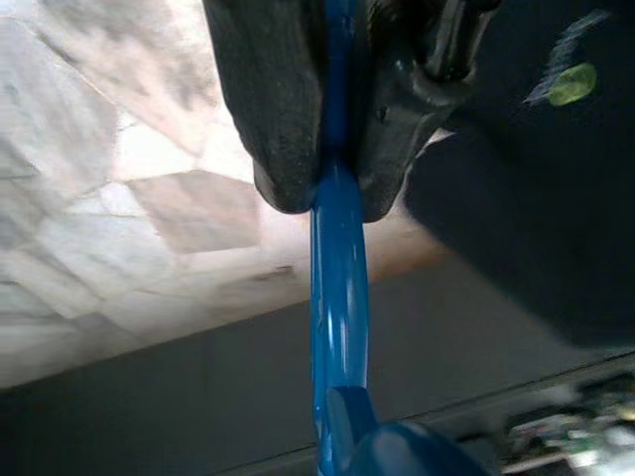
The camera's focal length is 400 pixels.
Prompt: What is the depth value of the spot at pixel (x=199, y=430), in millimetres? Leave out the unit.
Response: 952

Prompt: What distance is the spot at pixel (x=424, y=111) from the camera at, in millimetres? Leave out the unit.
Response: 60

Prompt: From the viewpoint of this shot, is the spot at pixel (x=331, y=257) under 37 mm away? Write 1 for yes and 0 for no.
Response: 0

